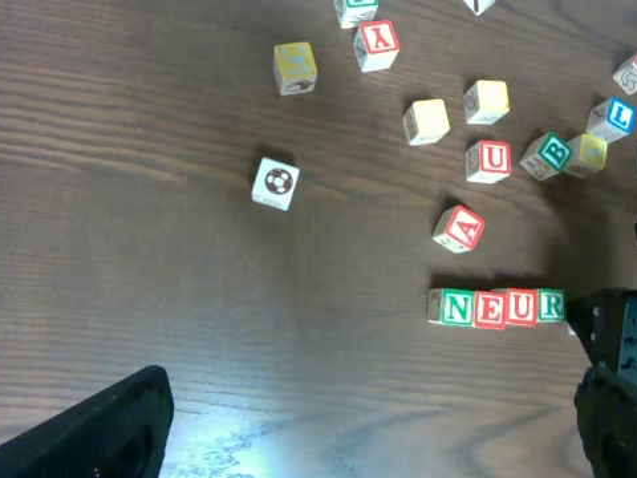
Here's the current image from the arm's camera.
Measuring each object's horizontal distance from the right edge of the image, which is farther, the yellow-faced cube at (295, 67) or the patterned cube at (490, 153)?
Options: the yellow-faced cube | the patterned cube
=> the yellow-faced cube
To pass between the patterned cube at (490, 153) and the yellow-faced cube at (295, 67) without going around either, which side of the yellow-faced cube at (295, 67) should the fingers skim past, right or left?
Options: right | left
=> right
